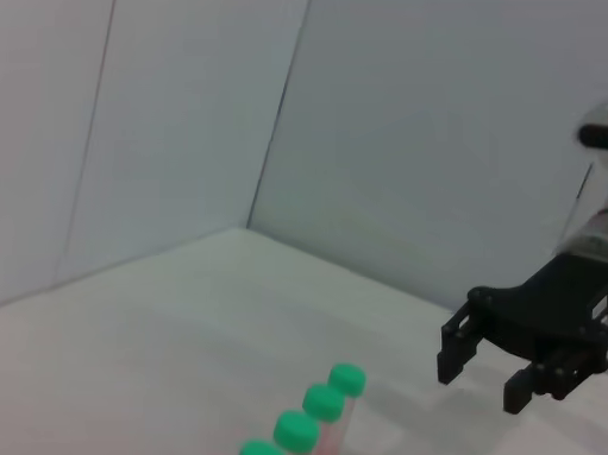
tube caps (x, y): [298, 431]
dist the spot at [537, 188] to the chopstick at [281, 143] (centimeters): no chopstick in this image
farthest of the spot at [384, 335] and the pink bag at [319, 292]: no pink bag in view
